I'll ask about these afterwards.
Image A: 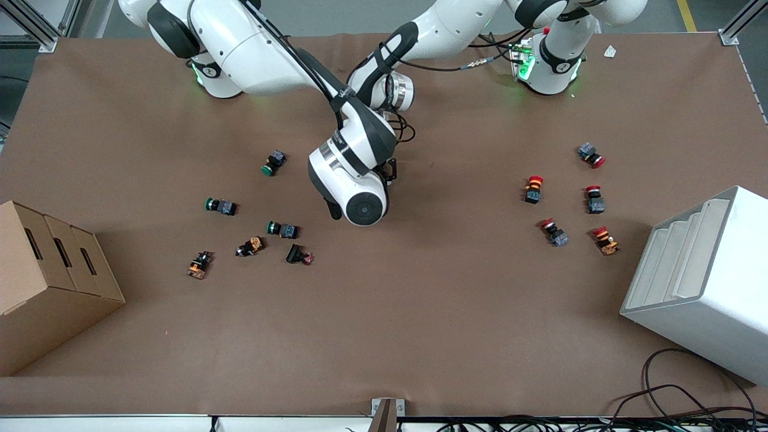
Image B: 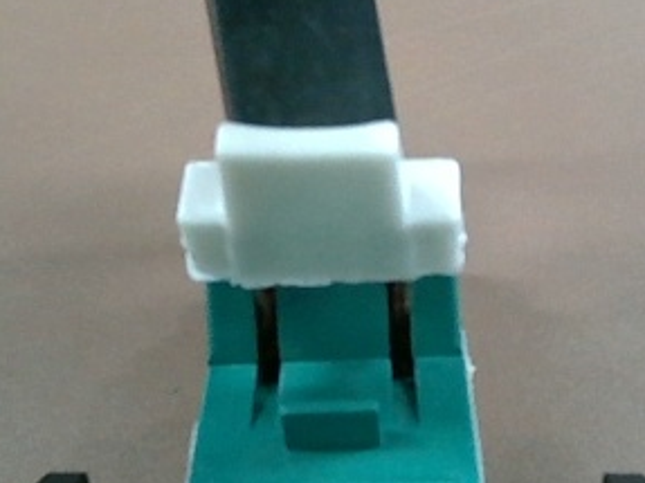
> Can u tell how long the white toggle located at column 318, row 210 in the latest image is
0.041 meters
